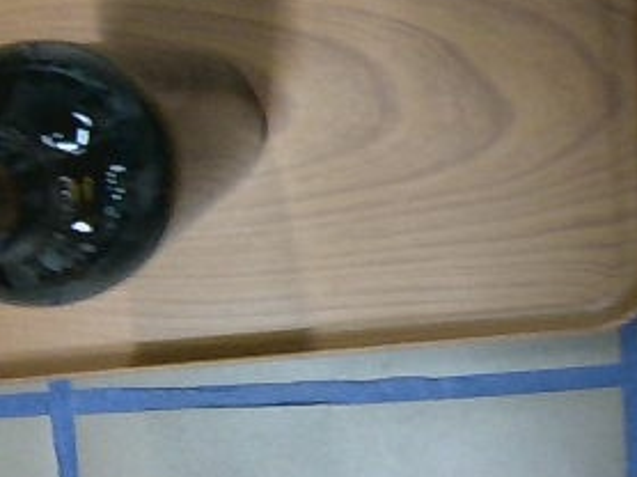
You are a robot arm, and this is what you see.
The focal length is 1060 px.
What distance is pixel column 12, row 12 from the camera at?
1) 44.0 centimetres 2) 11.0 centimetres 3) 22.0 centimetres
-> 1) 44.0 centimetres
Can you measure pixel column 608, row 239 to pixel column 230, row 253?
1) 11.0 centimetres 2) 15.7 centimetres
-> 2) 15.7 centimetres
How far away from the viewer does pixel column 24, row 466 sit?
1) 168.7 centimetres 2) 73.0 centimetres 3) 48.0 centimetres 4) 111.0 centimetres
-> 3) 48.0 centimetres
